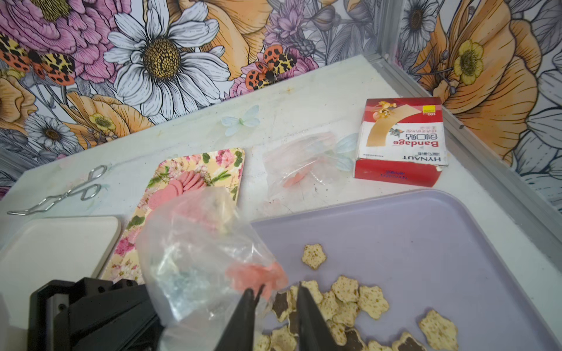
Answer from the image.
To get my fingers lined up with the cookies, which way and how far do I move sideways? Roughly is fine. Don't use digits. -> right by seven centimetres
In the wrist cam, what up/down offset separates the end effector's pointing axis from the cookies? Roughly is fine. Don't use digits. -> down by eleven centimetres
